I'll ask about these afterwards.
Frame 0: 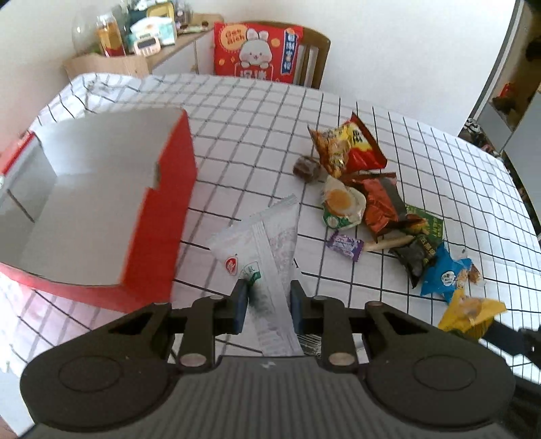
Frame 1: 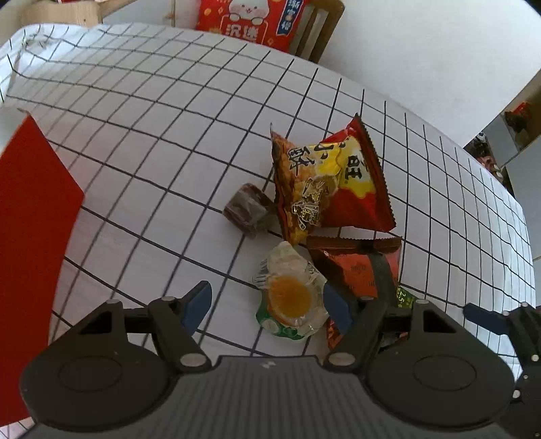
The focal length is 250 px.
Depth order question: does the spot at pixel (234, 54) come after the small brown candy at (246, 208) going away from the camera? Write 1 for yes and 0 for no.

1

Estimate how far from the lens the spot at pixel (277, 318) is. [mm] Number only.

140

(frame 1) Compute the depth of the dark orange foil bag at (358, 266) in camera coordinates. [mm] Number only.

145

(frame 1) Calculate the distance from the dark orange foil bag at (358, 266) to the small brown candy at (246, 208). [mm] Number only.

78

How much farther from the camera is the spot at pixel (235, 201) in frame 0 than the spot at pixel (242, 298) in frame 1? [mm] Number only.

120

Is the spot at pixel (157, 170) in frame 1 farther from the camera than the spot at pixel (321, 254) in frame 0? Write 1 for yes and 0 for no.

0

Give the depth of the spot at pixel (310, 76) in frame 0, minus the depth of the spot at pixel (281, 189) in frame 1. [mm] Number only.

649

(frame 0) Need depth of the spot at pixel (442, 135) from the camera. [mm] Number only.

395

